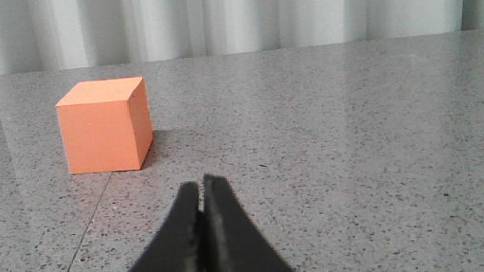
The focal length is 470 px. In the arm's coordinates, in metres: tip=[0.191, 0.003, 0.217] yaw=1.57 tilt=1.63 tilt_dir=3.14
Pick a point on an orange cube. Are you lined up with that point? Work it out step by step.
Orange cube: at (104, 124)
Spot straight below the gripper: below the image
Offset right in the image ~ -0.086 m
Offset up in the image ~ 0.244 m
Image right, in the arm's axes = (cos(yaw), sin(yaw)) = (cos(1.57), sin(1.57)) = (0.001, 1.000)
Image up, in the arm's axes = (-sin(yaw), cos(yaw)) = (-1.000, 0.001)
Move = offset right * image right + offset up * image up = -0.086 * (0.001, 1.000) + 0.244 * (-1.000, 0.001) = (-0.244, -0.086) m
Goal = tip + move = (0.191, 0.003) + (-0.244, -0.086) = (-0.053, -0.083) m
Distance to move = sqrt((-0.244)**2 + (-0.086)**2) = 0.259 m
Lined up (within 0.02 m)? 0.259 >= 0.02, so no
